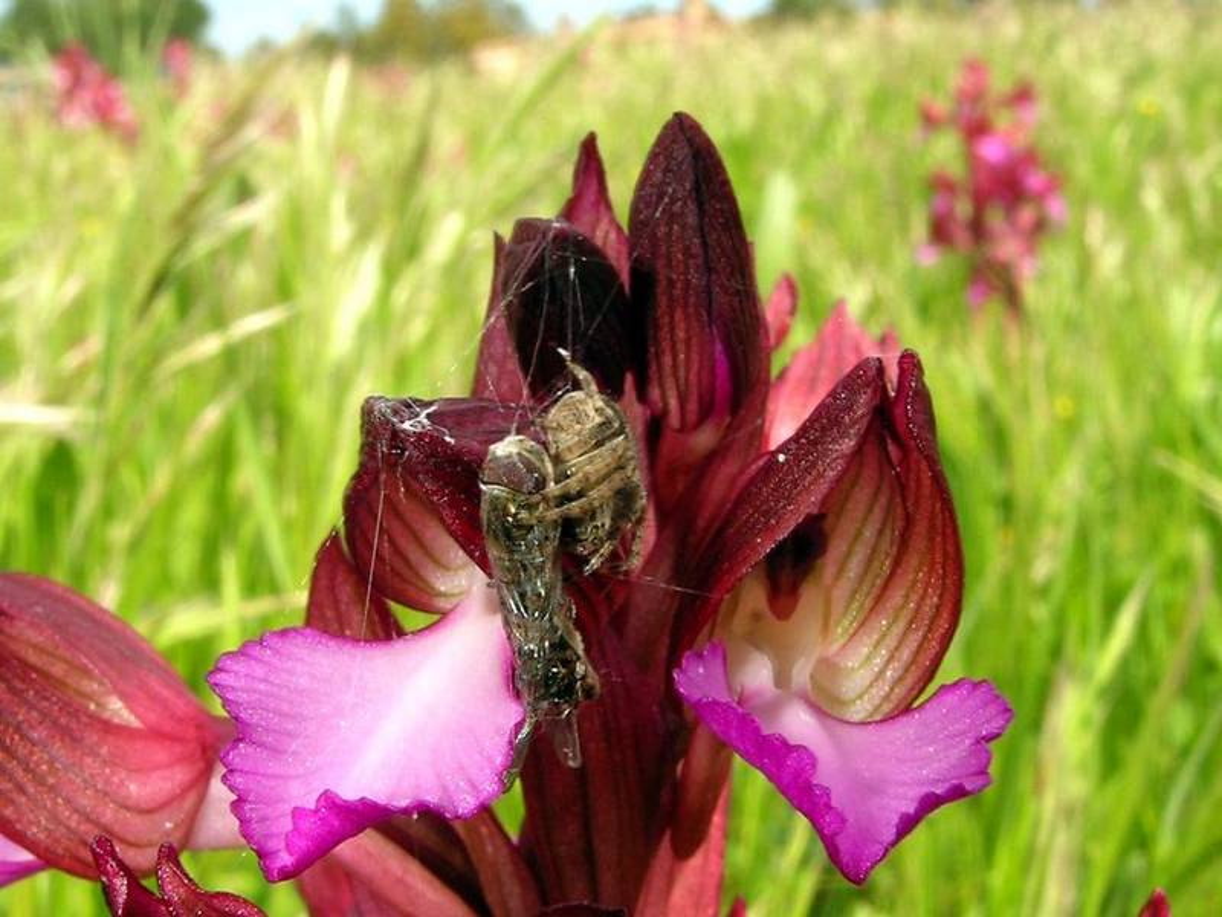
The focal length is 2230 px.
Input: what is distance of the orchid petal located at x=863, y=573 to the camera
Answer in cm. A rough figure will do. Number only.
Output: 12
